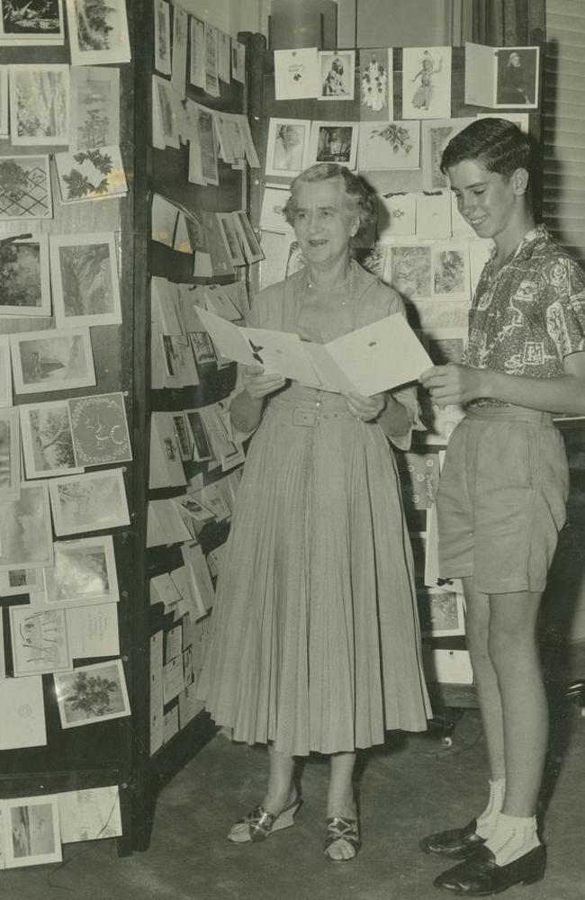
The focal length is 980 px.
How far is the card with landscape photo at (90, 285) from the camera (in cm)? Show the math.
Endpoints: (86, 233), (86, 327)
Physical span ≈ 21.2 cm
Apparent span = 327 - 233 = 94 px
Distance = focal length * physical span / apparent span = 980 * 21.2 / 94 = 221.0 cm
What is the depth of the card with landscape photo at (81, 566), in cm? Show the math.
Endpoints: (43, 572), (117, 572)
Physical span ≈ 17.2 cm
Apparent span = 117 - 43 = 74 px
Distance = focal length * physical span / apparent span = 980 * 17.2 / 74 = 227.8 cm
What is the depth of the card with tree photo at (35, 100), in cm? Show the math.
Endpoints: (39, 64), (39, 146)
Physical span ≈ 18.2 cm
Apparent span = 146 - 64 = 82 px
Distance = focal length * physical span / apparent span = 980 * 18.2 / 82 = 217.5 cm
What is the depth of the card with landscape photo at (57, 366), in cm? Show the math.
Endpoints: (11, 365), (92, 355)
Physical span ≈ 18.6 cm
Apparent span = sqrt((92 - 11)^2 + (365 - 355)^2) = 82 px
Distance = focal length * physical span / apparent span = 980 * 18.6 / 82 = 222.3 cm
